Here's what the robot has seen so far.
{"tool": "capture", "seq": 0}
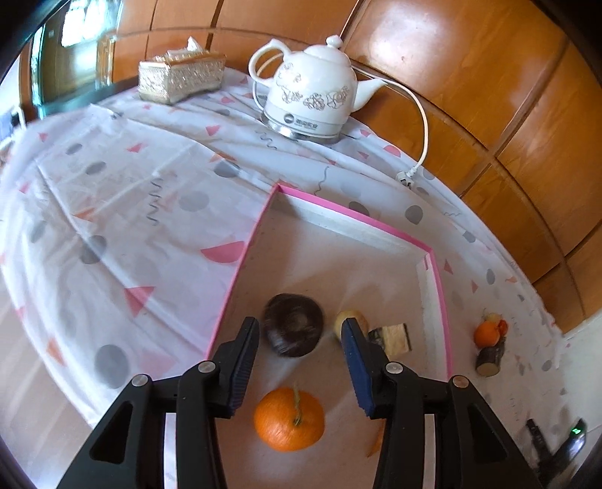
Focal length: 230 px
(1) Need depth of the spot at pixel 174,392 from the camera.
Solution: Approx. 6.4 centimeters
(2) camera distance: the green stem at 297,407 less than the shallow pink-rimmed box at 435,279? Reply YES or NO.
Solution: YES
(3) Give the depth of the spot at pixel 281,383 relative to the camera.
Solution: Approx. 14.0 centimeters
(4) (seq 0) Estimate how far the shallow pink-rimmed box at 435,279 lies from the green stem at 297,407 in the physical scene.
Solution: Approx. 18.8 centimeters
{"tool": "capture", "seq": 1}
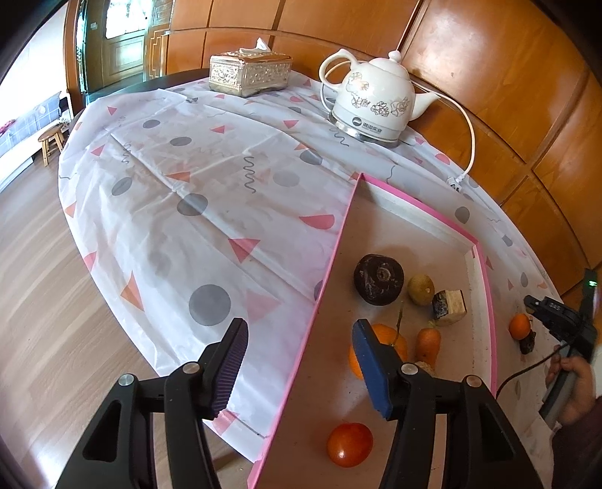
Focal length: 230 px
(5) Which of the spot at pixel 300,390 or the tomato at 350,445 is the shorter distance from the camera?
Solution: The tomato at 350,445
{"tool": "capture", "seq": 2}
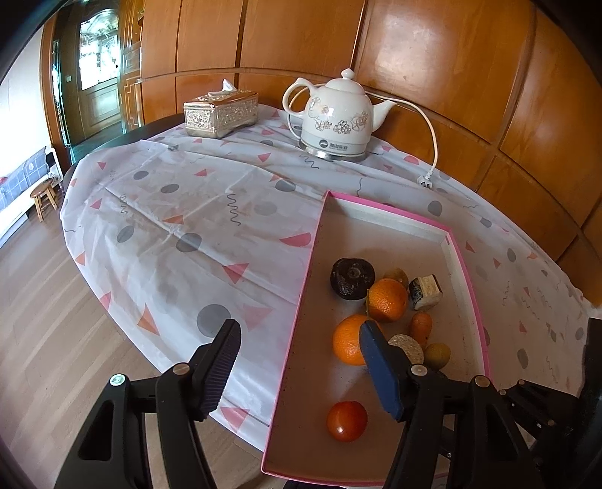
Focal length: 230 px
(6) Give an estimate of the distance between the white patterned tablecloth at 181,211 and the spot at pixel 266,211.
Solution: Approx. 11.5 centimeters
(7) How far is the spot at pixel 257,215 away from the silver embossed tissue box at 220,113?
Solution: Approx. 33.1 centimeters
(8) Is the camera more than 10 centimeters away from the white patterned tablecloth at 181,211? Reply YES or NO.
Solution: YES
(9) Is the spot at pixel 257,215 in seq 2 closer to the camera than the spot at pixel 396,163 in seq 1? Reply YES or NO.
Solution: YES
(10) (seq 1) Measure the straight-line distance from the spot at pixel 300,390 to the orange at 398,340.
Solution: Approx. 7.1 centimeters
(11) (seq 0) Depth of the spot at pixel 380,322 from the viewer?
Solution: Approx. 19.1 centimeters
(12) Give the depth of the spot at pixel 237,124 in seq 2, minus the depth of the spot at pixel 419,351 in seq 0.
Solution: 30.0 centimeters
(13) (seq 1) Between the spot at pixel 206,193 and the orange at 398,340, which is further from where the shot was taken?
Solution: The spot at pixel 206,193
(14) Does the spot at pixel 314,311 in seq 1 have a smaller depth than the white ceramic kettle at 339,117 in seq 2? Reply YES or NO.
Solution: YES
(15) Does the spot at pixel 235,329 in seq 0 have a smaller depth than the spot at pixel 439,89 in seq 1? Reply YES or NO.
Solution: YES
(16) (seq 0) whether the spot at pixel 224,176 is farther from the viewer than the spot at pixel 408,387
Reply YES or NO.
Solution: YES
